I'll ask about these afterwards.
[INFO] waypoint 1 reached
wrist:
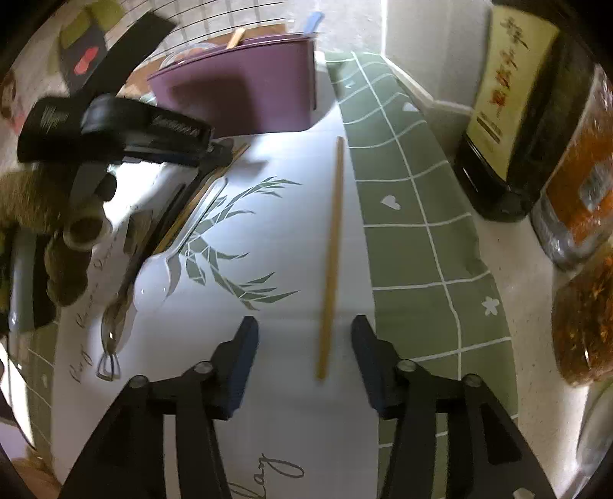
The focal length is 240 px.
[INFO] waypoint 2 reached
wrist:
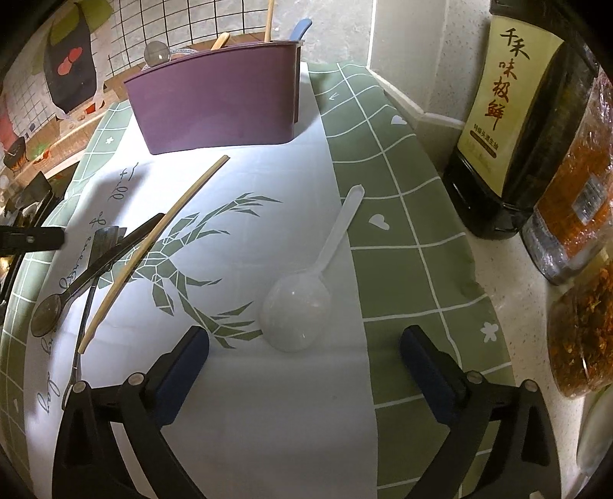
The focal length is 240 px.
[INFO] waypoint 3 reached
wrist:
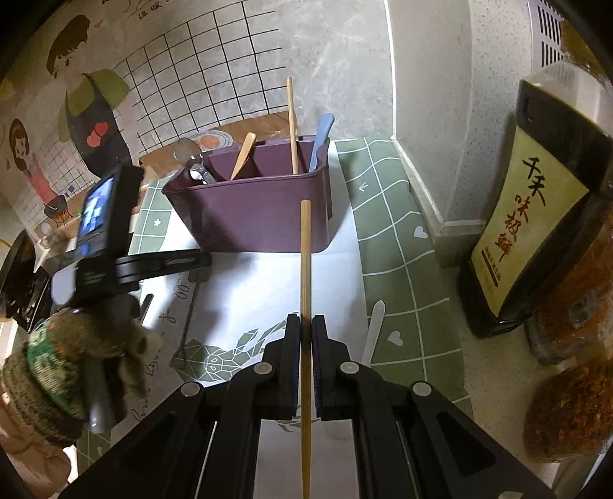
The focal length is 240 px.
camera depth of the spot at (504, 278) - 12.9 cm
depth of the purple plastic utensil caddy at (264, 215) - 23.4 cm
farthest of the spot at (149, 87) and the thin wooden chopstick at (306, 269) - The spot at (149, 87)
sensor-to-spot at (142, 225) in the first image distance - 18.1 cm
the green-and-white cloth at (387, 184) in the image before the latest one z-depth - 17.4 cm
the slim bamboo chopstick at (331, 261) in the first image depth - 14.7 cm
